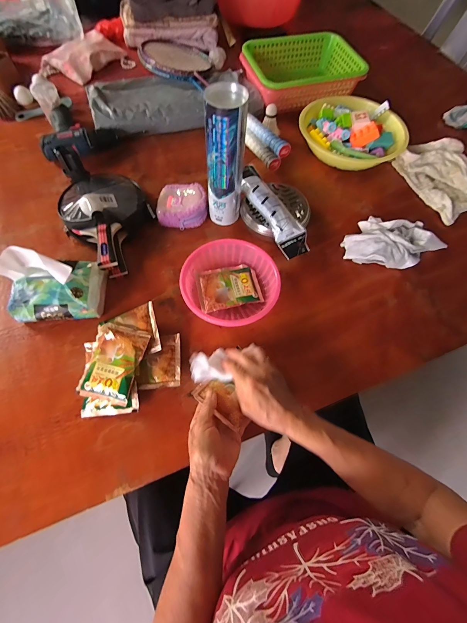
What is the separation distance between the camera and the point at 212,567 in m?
0.303

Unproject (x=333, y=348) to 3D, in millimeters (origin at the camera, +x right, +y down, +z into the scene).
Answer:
(178, 65, 485)

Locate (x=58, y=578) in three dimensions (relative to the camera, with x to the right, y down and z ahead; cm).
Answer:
(-53.5, 81.5, 83.4)

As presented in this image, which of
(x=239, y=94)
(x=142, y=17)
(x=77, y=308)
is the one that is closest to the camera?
(x=239, y=94)

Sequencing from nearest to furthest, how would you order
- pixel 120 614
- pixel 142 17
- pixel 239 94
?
1. pixel 239 94
2. pixel 142 17
3. pixel 120 614

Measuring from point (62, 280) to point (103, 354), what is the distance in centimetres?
13.3

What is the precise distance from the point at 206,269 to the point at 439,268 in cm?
47.4

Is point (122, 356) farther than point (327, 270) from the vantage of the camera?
No

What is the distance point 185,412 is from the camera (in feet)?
1.403

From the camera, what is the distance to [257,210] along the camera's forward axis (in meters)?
0.547

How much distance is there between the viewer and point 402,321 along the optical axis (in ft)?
1.683

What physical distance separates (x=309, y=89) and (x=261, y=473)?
1.075m

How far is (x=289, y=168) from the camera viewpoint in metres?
0.673

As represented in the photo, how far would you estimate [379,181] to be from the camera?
0.664m

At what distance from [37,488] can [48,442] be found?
58 mm

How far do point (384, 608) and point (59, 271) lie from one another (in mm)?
512

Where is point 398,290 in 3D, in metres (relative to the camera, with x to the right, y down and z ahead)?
(0.323, -0.042, 0.534)

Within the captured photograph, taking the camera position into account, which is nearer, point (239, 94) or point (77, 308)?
point (239, 94)

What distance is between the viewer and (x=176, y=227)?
0.572 metres

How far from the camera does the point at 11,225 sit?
57.7 cm

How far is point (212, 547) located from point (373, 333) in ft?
1.347

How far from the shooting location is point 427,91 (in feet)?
2.742

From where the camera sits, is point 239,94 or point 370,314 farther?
point 370,314
